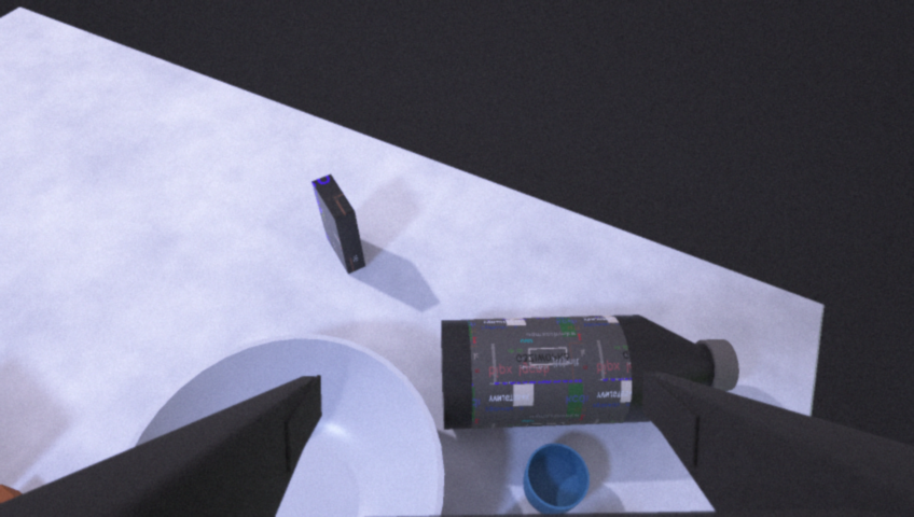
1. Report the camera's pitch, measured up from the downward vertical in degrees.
around 35 degrees
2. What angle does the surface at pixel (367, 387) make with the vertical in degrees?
around 31 degrees
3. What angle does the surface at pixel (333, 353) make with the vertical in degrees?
around 19 degrees
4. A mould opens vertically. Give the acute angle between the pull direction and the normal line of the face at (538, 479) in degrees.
around 0 degrees
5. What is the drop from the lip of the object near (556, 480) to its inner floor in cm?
around 2 cm
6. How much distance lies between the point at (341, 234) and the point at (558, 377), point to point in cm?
around 16 cm
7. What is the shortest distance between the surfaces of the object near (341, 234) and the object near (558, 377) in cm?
around 8 cm
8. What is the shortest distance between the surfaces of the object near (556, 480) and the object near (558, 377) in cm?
around 1 cm
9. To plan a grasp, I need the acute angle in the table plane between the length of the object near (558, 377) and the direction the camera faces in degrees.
around 85 degrees
